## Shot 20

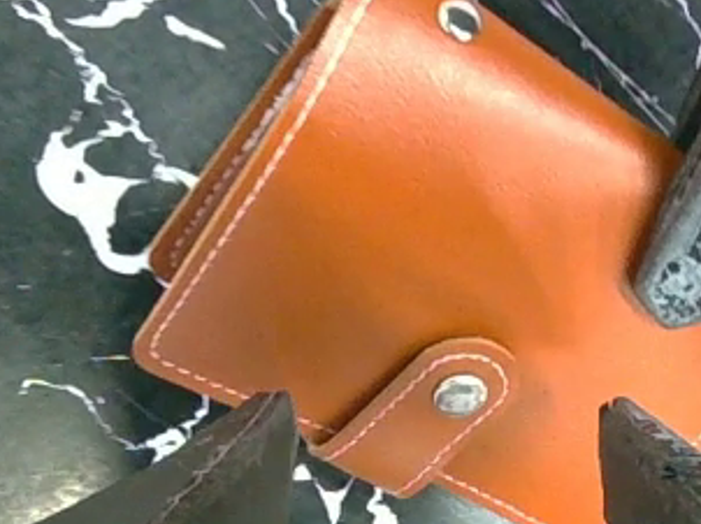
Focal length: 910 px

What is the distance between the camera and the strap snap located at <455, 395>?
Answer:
14.7 cm.
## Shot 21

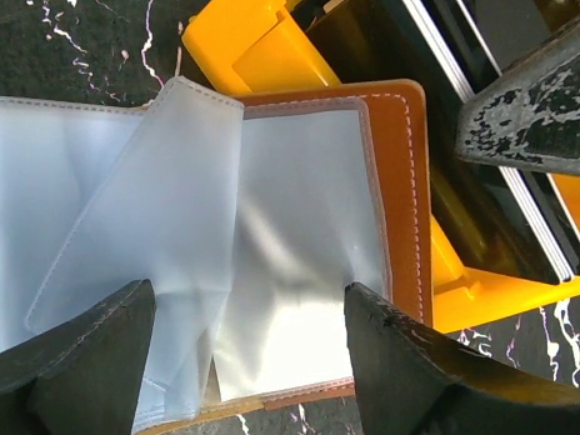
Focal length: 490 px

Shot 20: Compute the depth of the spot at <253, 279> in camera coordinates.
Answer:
14.4 cm.
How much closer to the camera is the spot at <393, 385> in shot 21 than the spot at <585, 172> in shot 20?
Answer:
3.8 cm.
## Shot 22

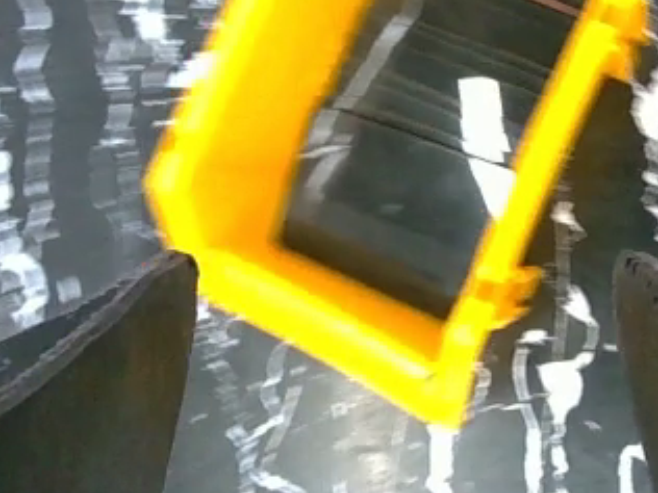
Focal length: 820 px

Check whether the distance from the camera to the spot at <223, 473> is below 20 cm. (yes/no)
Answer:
No.
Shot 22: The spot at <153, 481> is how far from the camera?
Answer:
11.4 cm.
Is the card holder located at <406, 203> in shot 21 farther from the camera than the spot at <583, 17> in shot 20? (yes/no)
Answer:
No.
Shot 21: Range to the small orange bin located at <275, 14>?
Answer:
12.1 cm.
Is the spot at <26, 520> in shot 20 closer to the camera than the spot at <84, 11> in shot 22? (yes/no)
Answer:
Yes.
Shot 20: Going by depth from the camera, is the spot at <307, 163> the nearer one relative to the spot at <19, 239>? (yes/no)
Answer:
Yes.
